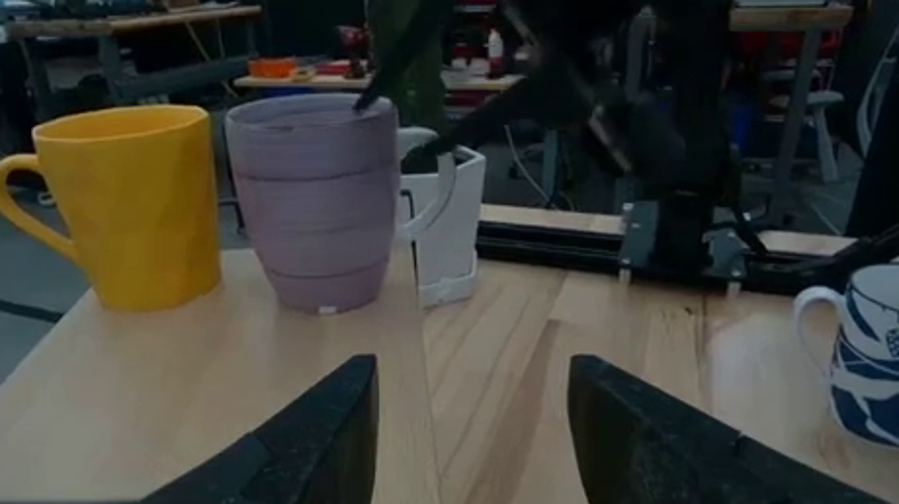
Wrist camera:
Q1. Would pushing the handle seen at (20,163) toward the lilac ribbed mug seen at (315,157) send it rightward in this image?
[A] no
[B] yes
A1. B

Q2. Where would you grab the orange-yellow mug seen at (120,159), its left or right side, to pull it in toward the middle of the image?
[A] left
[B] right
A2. B

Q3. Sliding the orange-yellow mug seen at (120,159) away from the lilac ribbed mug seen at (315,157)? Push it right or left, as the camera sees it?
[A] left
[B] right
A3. A

